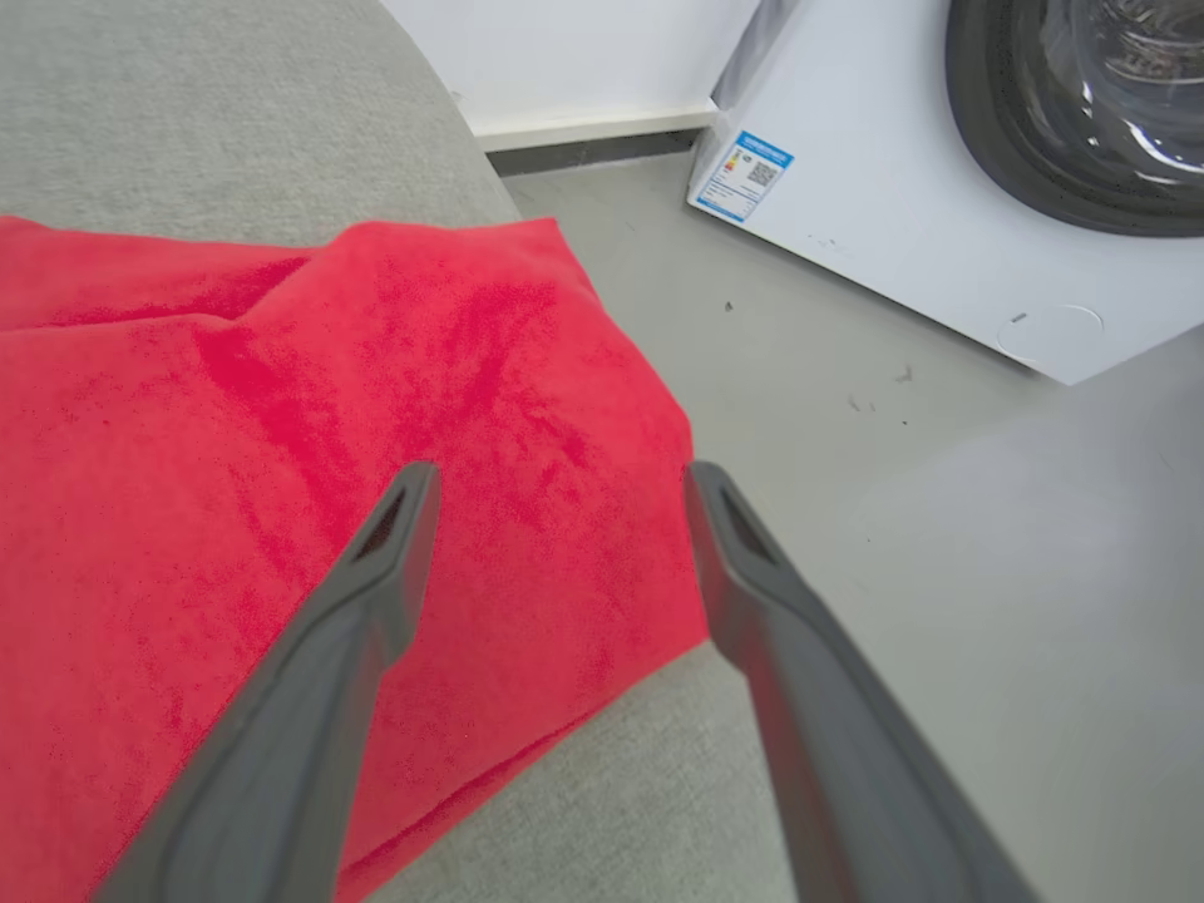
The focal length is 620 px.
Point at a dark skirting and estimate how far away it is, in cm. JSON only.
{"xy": [591, 149], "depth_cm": 84.0}
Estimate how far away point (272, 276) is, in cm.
18.1
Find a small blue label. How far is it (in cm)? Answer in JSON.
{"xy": [745, 177], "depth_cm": 85.1}
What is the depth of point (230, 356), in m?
0.152
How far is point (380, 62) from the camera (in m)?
0.283
